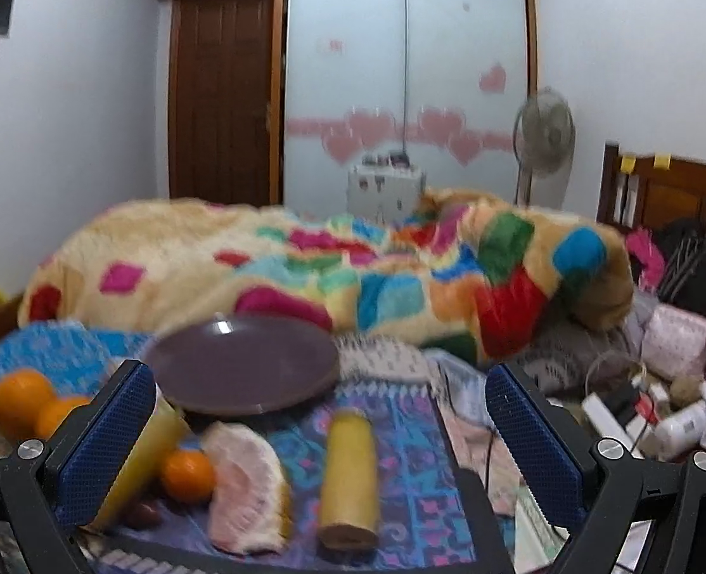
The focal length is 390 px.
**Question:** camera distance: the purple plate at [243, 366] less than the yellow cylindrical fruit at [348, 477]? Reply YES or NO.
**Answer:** NO

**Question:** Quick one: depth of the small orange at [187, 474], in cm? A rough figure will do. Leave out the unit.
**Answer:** 21

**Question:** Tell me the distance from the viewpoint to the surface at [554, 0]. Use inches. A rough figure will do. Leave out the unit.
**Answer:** 60

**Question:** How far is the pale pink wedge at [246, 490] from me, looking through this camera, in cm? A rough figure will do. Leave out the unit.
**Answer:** 21

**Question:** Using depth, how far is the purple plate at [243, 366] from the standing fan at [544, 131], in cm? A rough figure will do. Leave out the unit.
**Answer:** 176

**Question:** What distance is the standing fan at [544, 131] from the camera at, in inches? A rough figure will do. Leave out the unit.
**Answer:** 62

